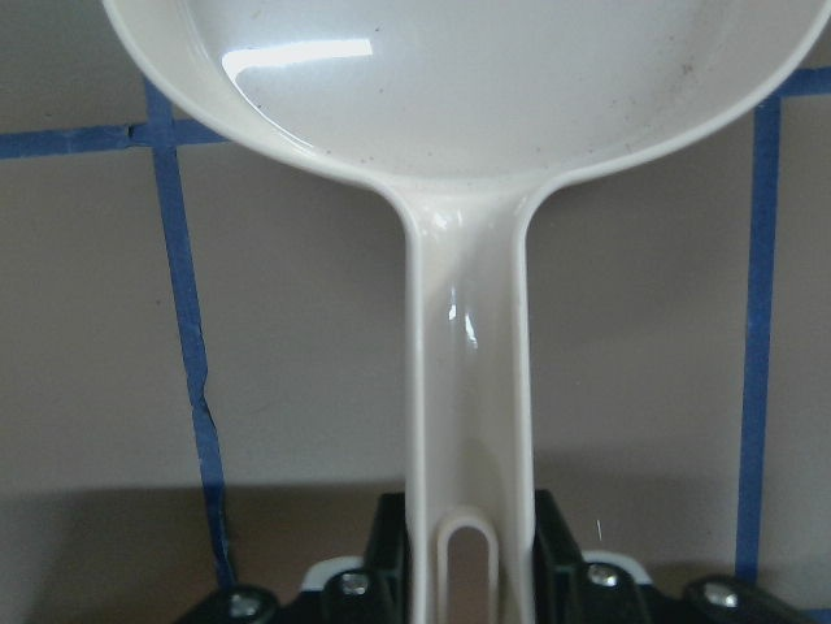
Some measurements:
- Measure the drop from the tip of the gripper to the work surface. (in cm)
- 10.2 cm
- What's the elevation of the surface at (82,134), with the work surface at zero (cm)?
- 0.0 cm
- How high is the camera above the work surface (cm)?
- 24.8 cm
